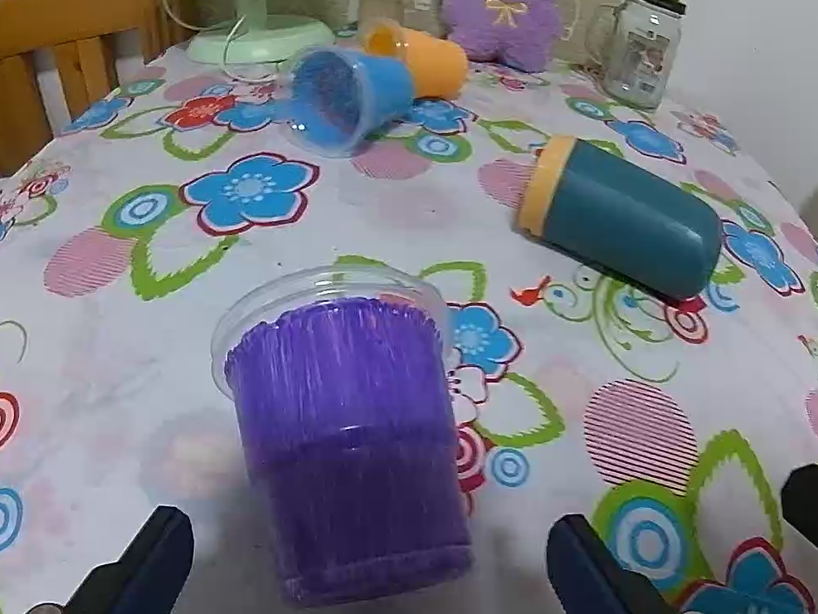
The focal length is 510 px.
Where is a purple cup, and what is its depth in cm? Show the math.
Position in the image: (327, 359)
Opposite edges: (243, 446), (452, 418)
Size in pixels = √((452 - 243)² + (446 - 418)²) = 211 px
Physical size ≈ 5.5 cm
Distance from the camera = focal length · physical size / size in pixels = 510 · 5.5 / 211 = 13.3 cm
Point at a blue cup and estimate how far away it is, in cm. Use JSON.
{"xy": [341, 93], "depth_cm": 32.2}
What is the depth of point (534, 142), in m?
0.36
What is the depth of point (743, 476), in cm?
18.1
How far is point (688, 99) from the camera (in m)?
0.53
